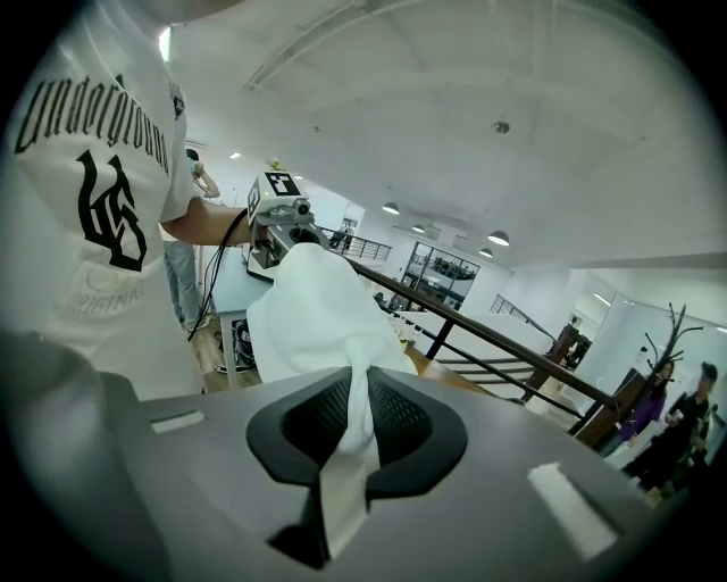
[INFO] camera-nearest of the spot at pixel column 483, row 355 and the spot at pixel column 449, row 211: The spot at pixel column 483, row 355.
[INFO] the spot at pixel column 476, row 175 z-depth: 10 ft.
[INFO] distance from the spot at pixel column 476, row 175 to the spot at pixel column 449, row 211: 7 ft.
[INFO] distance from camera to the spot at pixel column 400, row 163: 12 ft.
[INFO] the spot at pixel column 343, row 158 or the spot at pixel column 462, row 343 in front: The spot at pixel column 462, row 343.
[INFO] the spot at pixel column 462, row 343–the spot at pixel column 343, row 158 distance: 17 ft.
